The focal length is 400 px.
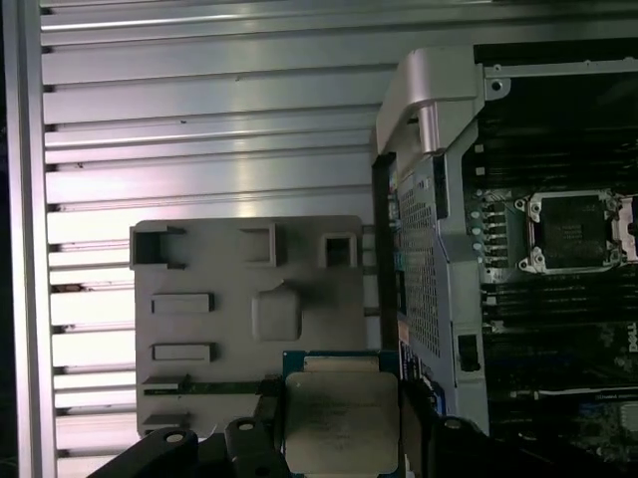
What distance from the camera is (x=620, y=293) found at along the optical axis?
35.7 centimetres

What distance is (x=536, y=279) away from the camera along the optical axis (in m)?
0.36

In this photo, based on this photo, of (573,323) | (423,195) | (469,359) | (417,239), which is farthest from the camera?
(573,323)

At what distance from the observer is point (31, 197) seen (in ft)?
1.26

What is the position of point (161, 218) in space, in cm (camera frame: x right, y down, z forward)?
(-15.3, -2.5, 38.3)

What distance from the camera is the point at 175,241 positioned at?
1.236ft

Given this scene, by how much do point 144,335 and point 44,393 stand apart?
116 millimetres

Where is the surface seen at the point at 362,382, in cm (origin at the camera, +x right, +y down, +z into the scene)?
(1.6, 5.1, 14.3)

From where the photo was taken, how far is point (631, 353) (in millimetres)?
359

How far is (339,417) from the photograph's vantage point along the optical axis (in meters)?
0.14

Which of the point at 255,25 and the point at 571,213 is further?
the point at 255,25

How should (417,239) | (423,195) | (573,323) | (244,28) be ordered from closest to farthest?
(423,195), (417,239), (573,323), (244,28)

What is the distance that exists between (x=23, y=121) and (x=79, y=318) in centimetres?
20.3

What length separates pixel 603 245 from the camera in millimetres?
358

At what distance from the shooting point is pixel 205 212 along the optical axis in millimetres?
383

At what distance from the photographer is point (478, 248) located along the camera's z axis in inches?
14.08

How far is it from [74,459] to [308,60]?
452 millimetres

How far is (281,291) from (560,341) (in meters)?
0.28

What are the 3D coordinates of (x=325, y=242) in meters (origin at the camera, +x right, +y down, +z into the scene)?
(0.006, -0.001, 0.337)

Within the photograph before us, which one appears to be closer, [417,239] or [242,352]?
[417,239]

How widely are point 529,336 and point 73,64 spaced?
0.51 m

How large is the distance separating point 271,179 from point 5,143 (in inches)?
10.94
